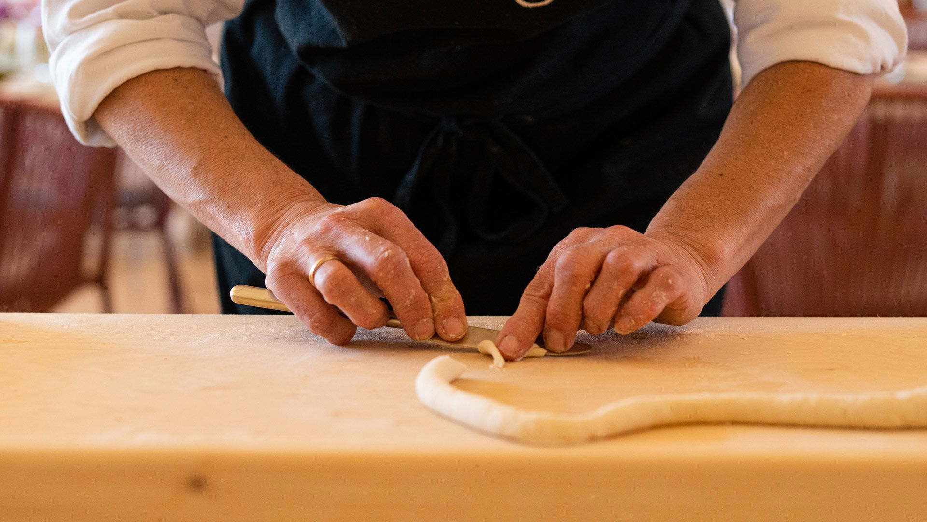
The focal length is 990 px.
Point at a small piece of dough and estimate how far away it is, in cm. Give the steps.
Pixel: (498, 355)
Endpoints: (479, 352), (546, 353)
Apparent span = sqrt((546 - 479)^2 + (353 - 352)^2) = 67 px
Actual span ≈ 4.6 cm
Depth = focal length * actual span / apparent span = 990 * 4.6 / 67 = 68.0 cm
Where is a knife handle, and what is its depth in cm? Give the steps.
Pixel: (279, 305)
Endpoints: (231, 292), (401, 325)
Apparent span = sqrt((401 - 231)^2 + (325 - 292)^2) = 173 px
Actual span ≈ 13.1 cm
Depth = focal length * actual span / apparent span = 990 * 13.1 / 173 = 75.0 cm
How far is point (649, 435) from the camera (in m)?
0.558
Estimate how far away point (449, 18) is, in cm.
80.9
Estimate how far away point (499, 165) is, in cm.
87.8
